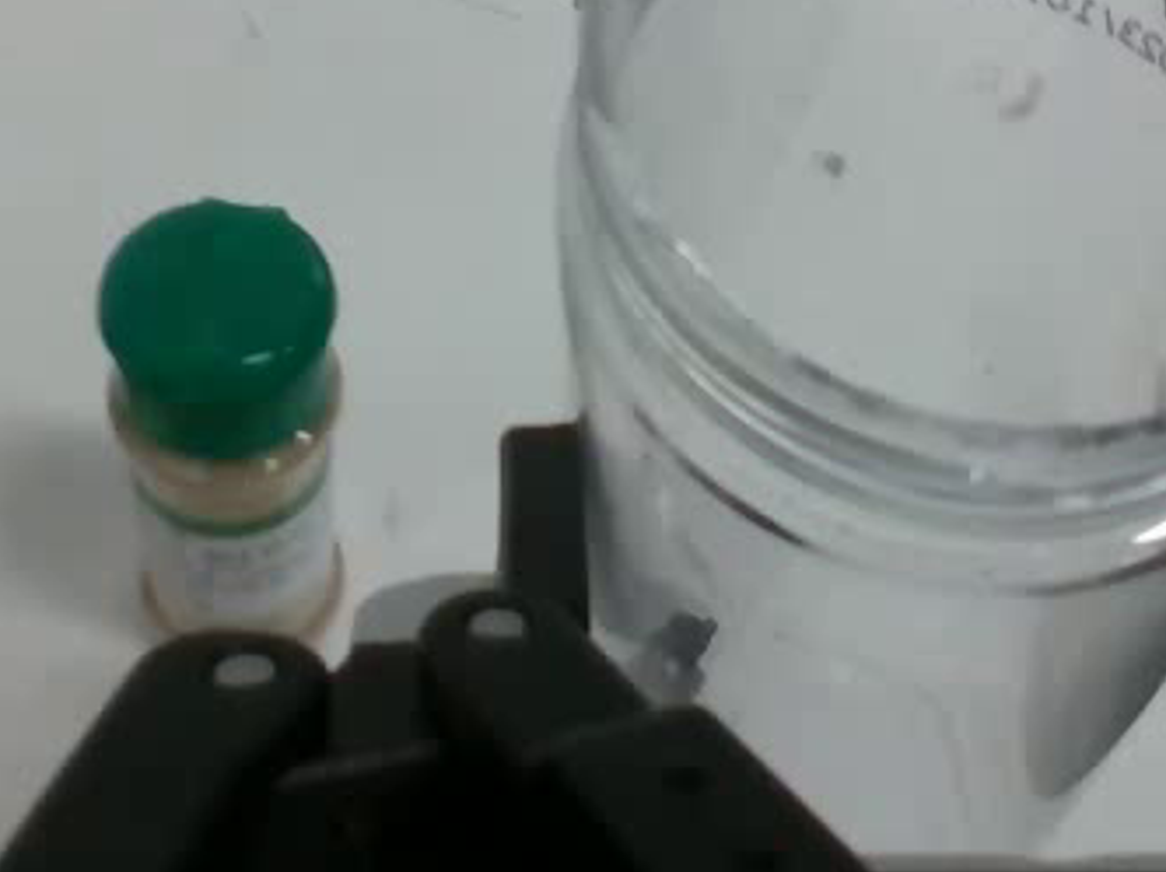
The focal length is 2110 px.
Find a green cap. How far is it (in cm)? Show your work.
Location: (218, 299)
Edges: (217, 201), (217, 457)
Apparent span = 457 − 201 = 256 px
Real span ≈ 4.0 cm
Depth = focal length × real span / apparent span = 2110 × 4.0 / 256 = 33.0 cm
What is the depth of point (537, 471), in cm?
18.2
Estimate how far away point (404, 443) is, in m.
0.424
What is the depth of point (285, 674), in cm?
14.0
